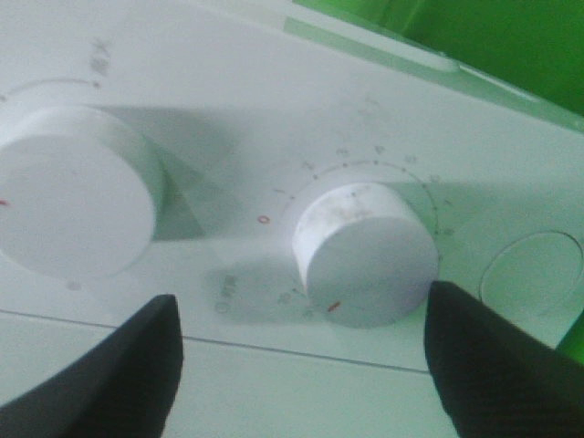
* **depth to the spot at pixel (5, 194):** 10 cm.
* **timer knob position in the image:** (365, 255)
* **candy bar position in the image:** Not visible.
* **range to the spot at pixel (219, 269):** 13 cm.
